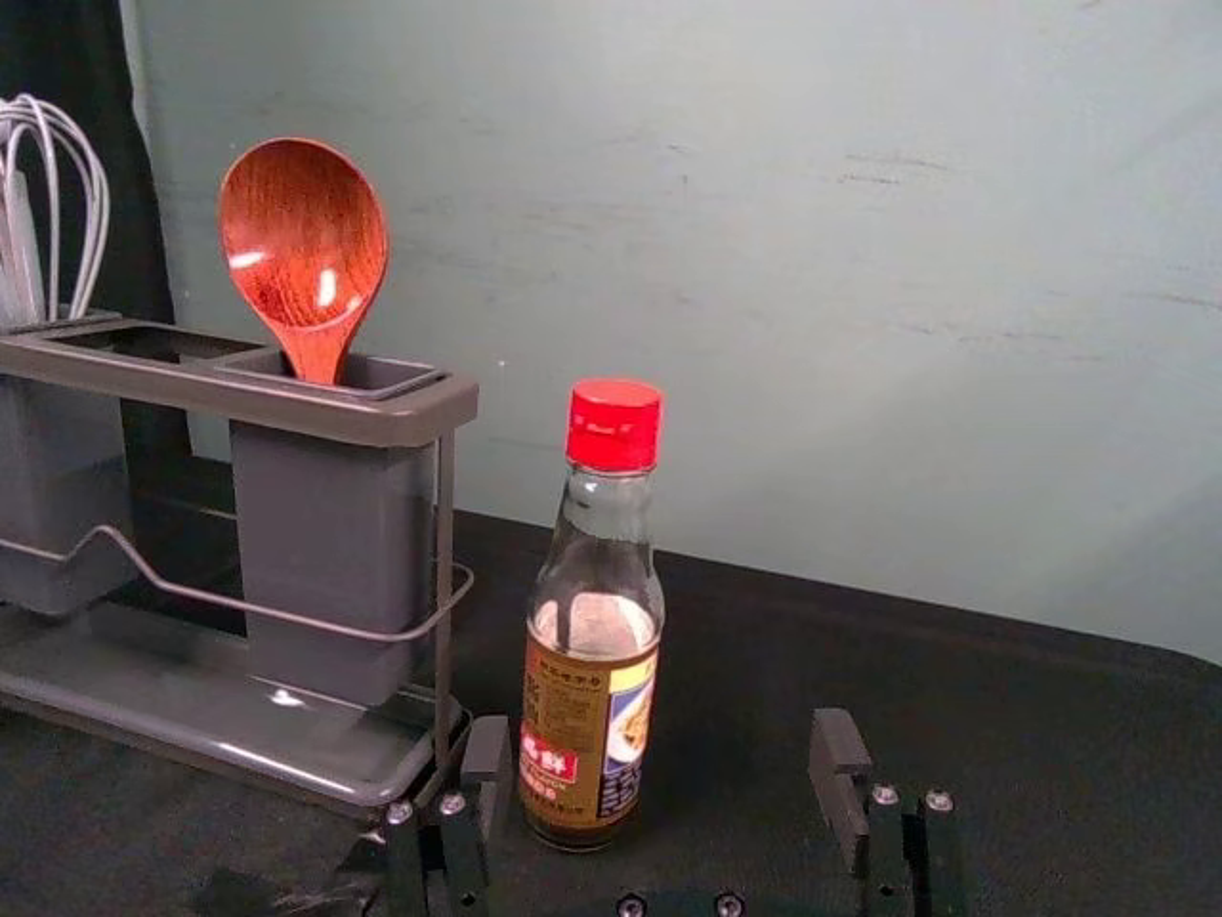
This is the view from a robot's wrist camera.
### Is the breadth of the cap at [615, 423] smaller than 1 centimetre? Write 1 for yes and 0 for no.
0

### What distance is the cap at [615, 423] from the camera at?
0.227 metres

